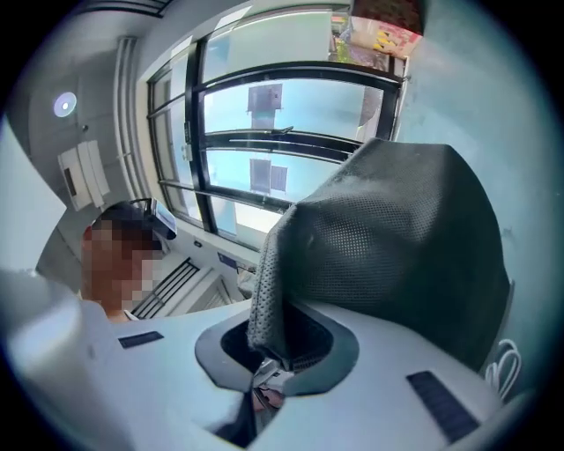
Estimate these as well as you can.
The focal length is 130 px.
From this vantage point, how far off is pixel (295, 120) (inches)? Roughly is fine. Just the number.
45
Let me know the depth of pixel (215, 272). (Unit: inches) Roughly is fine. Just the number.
110
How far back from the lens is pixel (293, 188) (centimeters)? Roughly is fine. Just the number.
154
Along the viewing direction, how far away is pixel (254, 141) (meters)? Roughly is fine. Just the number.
1.40
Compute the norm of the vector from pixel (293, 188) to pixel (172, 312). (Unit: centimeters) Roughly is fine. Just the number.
303
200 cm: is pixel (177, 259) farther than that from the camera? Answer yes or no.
Yes
